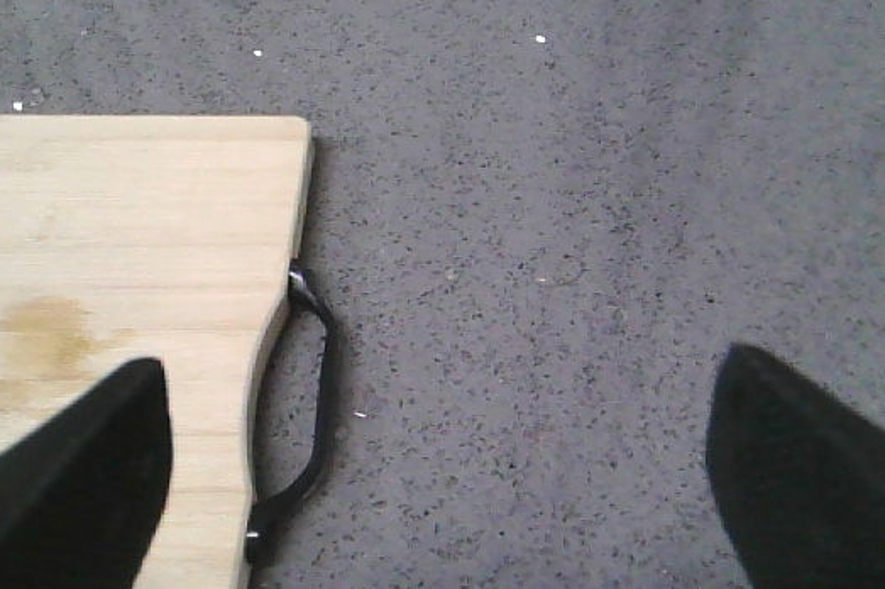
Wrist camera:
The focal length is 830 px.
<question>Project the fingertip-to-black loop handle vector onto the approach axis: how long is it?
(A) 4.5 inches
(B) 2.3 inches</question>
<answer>(A)</answer>
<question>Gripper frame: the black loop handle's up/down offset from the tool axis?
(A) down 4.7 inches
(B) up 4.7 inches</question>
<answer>(A)</answer>
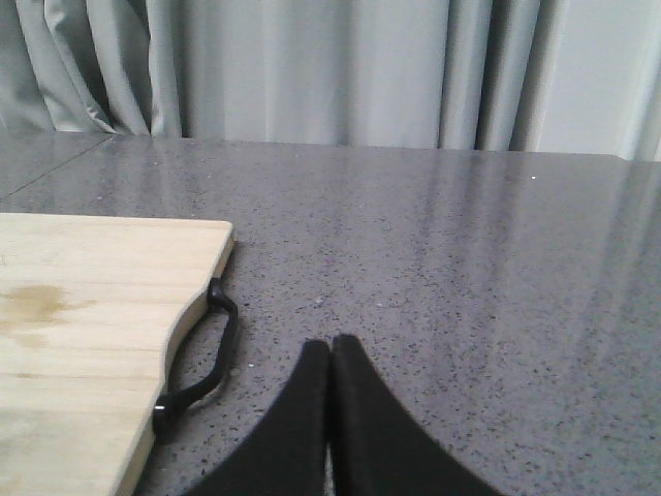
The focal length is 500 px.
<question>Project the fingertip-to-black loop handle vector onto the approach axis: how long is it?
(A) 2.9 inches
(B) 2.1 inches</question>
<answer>(A)</answer>
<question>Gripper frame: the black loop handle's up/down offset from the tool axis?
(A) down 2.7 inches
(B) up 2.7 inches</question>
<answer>(A)</answer>
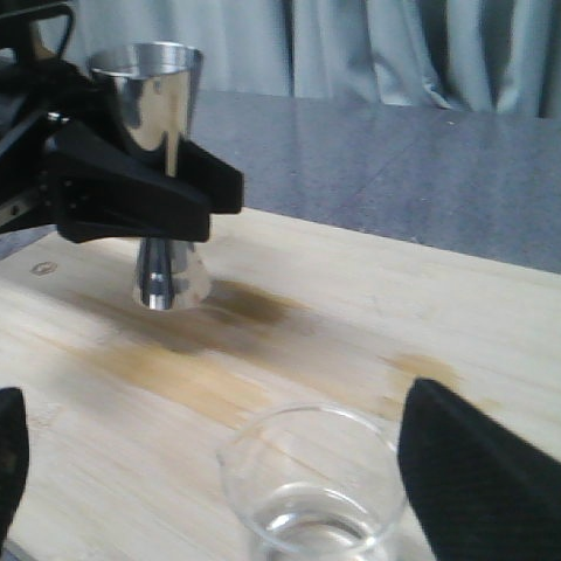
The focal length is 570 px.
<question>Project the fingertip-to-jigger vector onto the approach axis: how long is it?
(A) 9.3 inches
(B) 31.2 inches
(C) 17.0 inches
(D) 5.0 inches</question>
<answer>(D)</answer>
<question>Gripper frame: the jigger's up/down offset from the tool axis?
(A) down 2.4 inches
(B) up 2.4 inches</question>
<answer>(B)</answer>
